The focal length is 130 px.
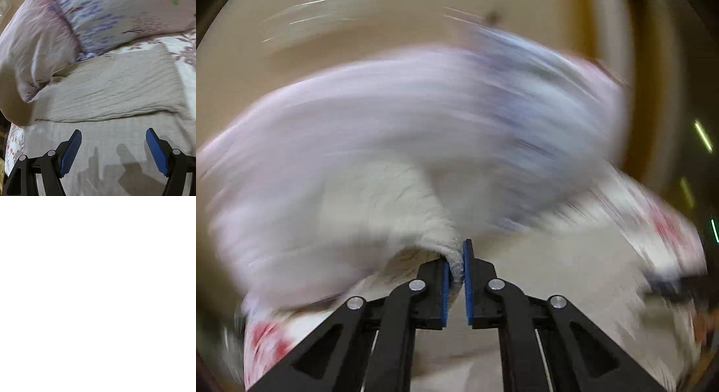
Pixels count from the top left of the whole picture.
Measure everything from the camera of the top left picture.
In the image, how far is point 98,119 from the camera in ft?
0.79

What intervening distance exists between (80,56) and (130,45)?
0.558 ft

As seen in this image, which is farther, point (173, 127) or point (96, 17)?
point (96, 17)

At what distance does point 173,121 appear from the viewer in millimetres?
164

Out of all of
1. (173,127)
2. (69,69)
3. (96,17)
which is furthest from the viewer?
(69,69)

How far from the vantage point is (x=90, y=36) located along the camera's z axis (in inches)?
13.90

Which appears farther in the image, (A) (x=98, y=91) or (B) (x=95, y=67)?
(B) (x=95, y=67)

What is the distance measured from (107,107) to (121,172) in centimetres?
12.7

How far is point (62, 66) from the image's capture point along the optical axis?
39.6cm

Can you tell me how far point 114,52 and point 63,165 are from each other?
13.78 inches

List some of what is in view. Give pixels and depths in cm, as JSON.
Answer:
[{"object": "beige crinkled garment", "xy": [114, 86], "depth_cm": 26.8}]

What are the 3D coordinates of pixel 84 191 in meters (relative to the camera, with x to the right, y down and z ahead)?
(-0.031, 0.161, 0.174)

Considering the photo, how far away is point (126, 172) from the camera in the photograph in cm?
15.9

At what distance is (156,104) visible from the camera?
192 mm

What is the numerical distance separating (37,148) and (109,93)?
252 millimetres

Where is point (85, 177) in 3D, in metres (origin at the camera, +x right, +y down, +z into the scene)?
(-0.027, 0.139, 0.189)

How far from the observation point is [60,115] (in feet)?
1.03

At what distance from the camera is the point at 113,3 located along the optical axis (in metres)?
0.25
